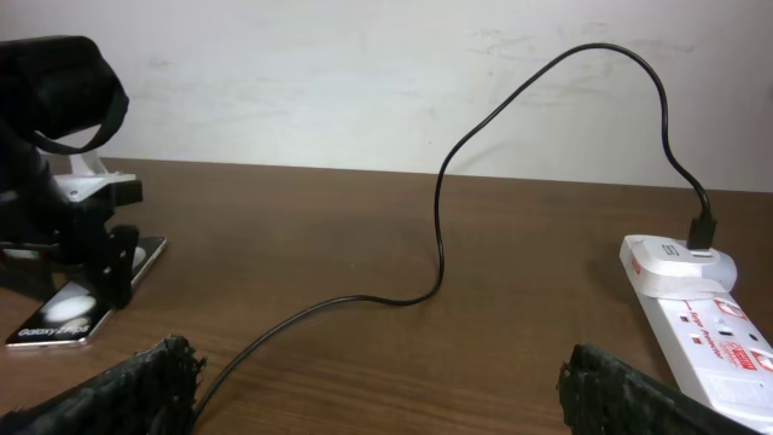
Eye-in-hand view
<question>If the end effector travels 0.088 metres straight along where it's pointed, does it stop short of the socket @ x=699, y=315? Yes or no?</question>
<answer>Yes.</answer>
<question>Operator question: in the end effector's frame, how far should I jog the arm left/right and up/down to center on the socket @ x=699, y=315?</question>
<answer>You'd move 0.243 metres right and 0.123 metres down.</answer>
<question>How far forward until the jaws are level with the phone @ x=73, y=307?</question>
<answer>0.226 metres forward.</answer>
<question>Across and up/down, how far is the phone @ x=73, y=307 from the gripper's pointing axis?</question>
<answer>Move 0.297 metres left and 0.162 metres down.</answer>
